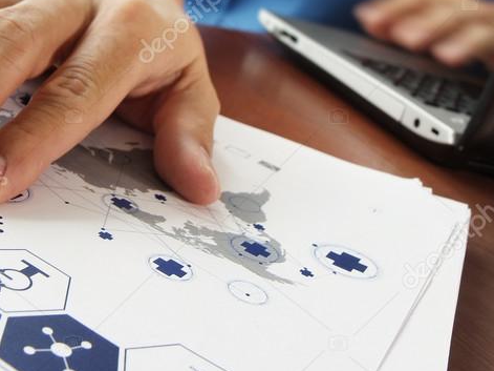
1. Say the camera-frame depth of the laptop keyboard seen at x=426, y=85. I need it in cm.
I'd estimate 53.9 centimetres.
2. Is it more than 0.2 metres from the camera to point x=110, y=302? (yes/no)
yes
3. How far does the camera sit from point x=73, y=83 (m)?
Its depth is about 0.402 metres.
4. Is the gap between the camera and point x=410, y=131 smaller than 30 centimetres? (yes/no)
no
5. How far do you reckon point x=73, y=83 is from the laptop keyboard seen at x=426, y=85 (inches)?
Just about 9.6 inches.
